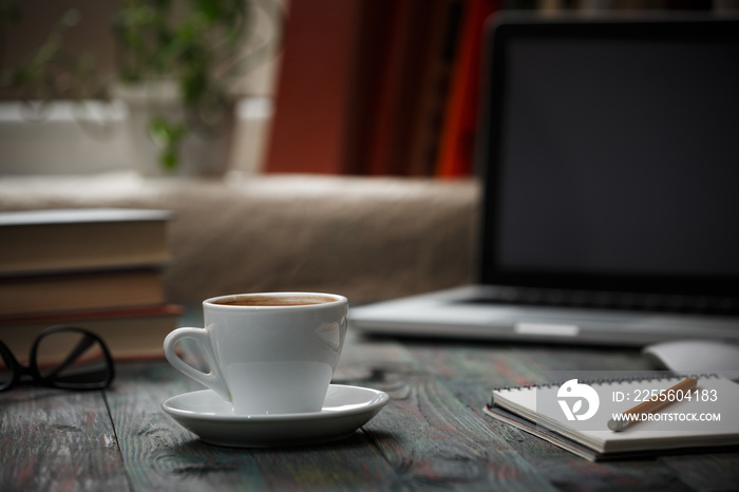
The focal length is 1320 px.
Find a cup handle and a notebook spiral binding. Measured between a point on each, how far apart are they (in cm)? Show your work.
Cup handle: at (191, 371), depth ≈ 79.9 cm
Notebook spiral binding: at (613, 381), depth ≈ 84.1 cm
Offset in the image plane ≈ 26.4 cm
Depth offset = 84.1 - 79.9 = 4.2 cm
Total distance = sqrt(offset in the image plane^2 + depth offset^2) = sqrt(26.4^2 + 4.2^2) = 26.7 cm
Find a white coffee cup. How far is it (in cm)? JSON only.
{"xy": [267, 349], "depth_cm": 77.0}
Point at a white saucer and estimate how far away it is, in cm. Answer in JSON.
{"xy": [276, 427], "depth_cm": 74.8}
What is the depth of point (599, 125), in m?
1.256
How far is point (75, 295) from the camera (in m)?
1.080
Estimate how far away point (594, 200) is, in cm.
125.8
